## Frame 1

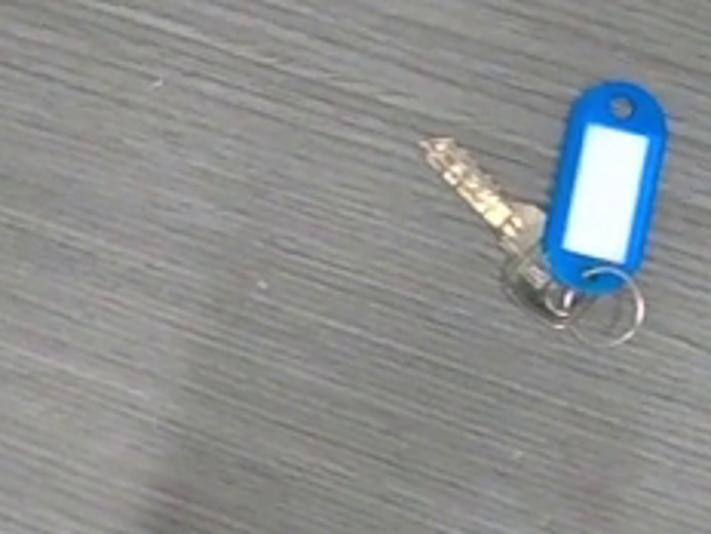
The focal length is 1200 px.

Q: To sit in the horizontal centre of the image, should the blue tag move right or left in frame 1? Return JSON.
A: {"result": "left"}
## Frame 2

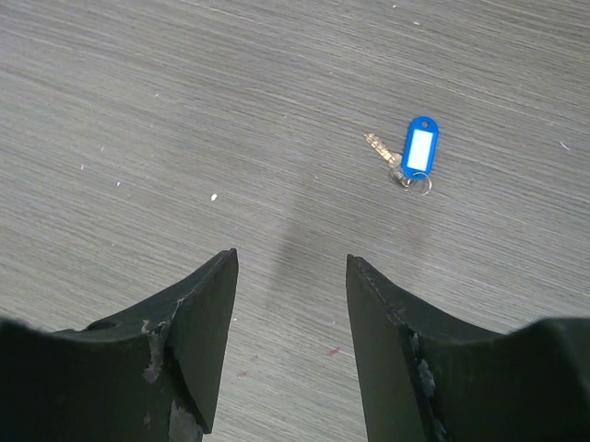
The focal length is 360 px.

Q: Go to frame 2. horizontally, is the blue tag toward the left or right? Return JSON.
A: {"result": "right"}
